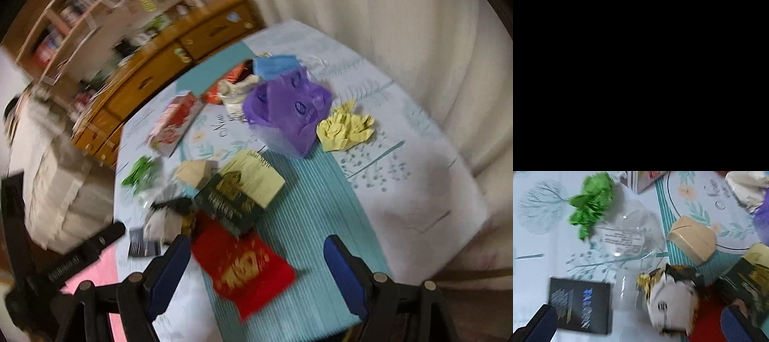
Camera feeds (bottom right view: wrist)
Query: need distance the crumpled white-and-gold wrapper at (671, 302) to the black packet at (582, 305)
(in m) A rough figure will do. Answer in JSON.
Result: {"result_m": 0.10}
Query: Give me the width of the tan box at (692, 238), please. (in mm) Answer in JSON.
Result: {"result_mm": 61}
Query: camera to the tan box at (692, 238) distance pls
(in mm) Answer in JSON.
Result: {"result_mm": 228}
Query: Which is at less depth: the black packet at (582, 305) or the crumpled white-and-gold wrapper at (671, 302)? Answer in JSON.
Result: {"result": "crumpled white-and-gold wrapper"}
